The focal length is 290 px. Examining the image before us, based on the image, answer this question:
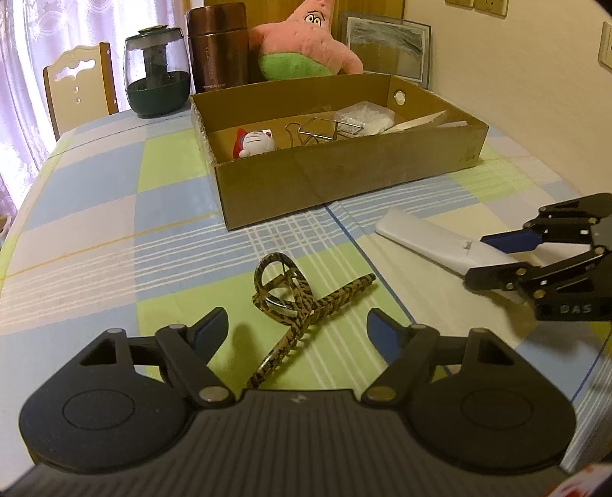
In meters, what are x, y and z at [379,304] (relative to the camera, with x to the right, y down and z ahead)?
(0.056, 0.042, 0.190)

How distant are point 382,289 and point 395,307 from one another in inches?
0.67

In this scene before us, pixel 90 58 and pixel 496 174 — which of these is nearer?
pixel 496 174

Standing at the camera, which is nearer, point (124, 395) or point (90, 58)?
point (124, 395)

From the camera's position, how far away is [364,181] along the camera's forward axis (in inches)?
10.25

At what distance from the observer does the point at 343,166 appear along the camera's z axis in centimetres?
23.5

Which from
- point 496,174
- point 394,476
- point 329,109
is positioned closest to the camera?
point 394,476

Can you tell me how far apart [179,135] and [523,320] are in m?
0.460

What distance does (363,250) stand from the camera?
0.735 ft

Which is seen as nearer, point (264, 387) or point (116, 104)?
point (264, 387)

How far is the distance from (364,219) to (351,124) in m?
0.155

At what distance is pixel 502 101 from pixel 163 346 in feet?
2.139

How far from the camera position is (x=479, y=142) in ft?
0.976

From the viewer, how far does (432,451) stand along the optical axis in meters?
0.039

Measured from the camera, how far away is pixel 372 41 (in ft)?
1.695

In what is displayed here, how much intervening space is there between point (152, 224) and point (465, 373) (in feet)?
0.847

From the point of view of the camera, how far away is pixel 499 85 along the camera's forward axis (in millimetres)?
407

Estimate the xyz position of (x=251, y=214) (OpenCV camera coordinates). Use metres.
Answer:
(-0.038, -0.024, 0.233)

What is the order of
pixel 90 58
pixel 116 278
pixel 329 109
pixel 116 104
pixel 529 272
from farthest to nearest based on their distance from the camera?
pixel 116 104, pixel 90 58, pixel 329 109, pixel 116 278, pixel 529 272

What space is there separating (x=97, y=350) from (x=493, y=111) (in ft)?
2.234

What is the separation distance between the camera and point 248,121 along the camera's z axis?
37.9cm

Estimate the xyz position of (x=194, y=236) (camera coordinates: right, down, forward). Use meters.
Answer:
(-0.088, -0.006, 0.231)

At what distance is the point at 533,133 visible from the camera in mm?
378
